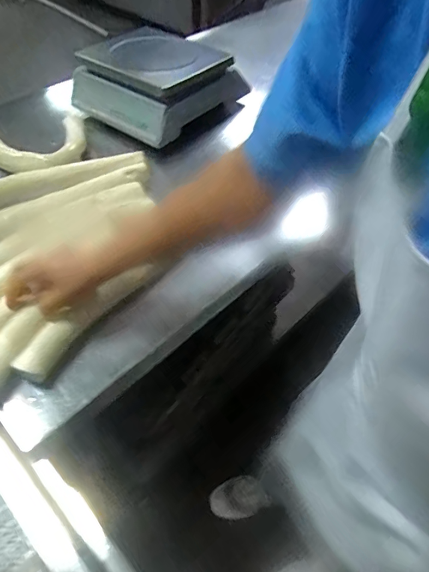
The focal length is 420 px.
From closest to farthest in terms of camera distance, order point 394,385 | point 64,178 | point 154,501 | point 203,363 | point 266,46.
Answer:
point 394,385, point 64,178, point 203,363, point 154,501, point 266,46

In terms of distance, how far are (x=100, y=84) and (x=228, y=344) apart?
63.9 centimetres

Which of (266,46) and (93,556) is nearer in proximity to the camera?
(93,556)

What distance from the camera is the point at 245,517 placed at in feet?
3.844

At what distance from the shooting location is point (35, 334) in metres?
0.562

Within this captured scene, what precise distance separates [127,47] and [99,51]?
0.260 feet

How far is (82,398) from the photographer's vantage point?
1.788ft

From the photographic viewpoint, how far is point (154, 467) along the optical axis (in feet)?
3.526

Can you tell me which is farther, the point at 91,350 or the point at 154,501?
the point at 154,501

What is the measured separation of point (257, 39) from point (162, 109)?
3.751ft

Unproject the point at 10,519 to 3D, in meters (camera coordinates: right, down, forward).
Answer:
(-0.226, 0.259, 0.464)

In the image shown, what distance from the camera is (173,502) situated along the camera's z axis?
1.100 meters

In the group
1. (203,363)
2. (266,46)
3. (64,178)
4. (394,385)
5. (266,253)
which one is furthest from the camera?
(266,46)

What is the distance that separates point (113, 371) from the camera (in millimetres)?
567

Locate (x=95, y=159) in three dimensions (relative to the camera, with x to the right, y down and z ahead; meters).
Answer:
(-0.233, -0.248, 0.821)

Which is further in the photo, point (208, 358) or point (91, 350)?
point (208, 358)

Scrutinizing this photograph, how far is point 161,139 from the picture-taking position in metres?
0.874

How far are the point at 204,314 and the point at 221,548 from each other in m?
0.812

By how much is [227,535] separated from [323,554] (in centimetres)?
26.7

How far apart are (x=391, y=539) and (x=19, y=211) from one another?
778 millimetres

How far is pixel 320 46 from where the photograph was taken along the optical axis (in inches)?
11.92

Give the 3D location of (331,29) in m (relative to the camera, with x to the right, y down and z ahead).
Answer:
(0.080, -0.175, 0.285)

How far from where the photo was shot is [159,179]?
0.833 meters
